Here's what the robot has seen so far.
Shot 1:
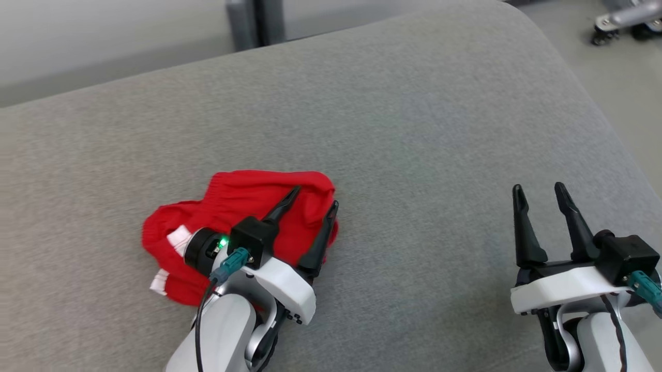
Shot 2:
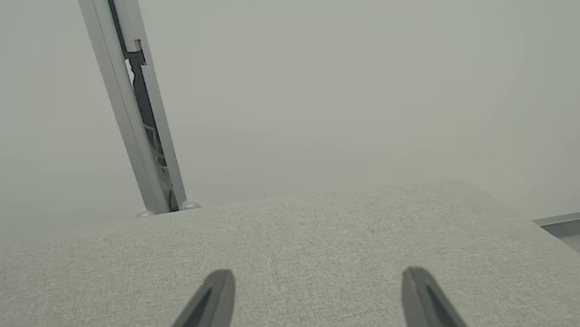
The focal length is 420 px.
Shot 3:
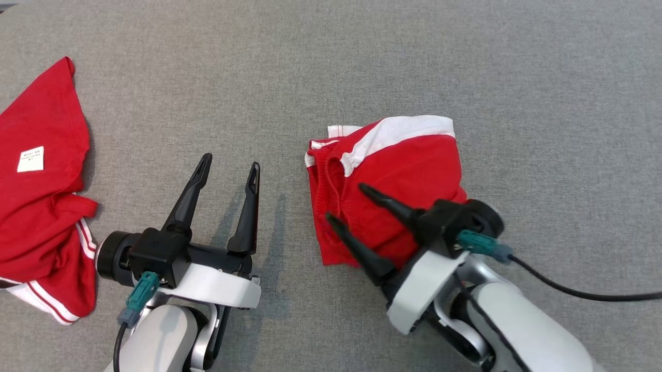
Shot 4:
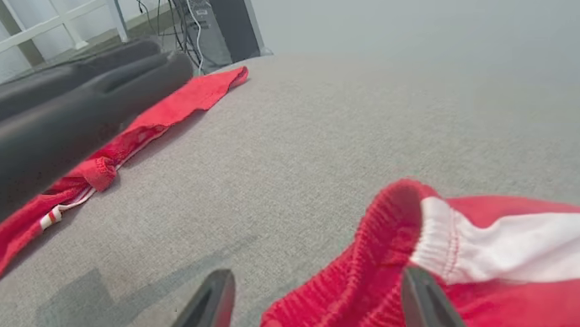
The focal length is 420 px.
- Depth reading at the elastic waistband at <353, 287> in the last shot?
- I'd say 4.8 inches.
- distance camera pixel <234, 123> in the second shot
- It's roughly 28.5 inches from the lens.
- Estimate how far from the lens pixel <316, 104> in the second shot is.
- That's 28.9 inches.
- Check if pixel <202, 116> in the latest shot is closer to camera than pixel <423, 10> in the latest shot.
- yep
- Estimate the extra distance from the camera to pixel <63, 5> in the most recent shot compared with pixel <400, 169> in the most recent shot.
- Close to 76.2 inches.
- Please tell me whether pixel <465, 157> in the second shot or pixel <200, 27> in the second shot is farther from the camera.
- Pixel <465, 157> in the second shot sits farther back.
